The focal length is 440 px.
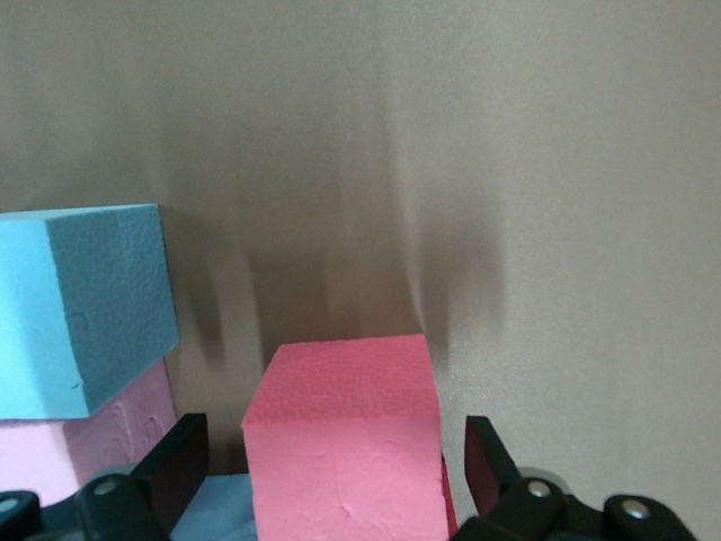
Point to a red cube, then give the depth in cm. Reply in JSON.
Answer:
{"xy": [344, 434], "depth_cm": 12.3}

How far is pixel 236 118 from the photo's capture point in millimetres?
163

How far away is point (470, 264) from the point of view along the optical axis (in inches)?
6.72

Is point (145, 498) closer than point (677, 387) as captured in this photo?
Yes

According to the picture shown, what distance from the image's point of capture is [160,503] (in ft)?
0.38

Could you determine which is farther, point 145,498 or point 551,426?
point 551,426

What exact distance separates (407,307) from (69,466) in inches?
4.94

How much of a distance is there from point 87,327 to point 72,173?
76 millimetres

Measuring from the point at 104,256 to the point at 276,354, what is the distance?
7.0 centimetres

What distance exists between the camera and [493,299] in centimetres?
17.3

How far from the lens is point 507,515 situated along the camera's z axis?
0.09 m

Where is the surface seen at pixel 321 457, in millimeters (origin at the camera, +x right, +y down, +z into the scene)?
(-12, 52, 125)

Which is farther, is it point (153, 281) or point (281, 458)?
point (153, 281)

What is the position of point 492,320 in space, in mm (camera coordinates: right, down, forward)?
(52, 18, 175)

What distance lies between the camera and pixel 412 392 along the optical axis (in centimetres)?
13.4

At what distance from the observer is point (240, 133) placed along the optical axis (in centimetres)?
16.4

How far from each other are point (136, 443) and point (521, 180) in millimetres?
176

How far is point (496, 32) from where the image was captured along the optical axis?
151mm

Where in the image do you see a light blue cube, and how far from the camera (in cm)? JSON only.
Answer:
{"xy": [86, 311], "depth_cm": 13.1}

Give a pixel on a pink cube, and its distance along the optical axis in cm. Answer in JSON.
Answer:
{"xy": [114, 434], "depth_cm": 15.3}
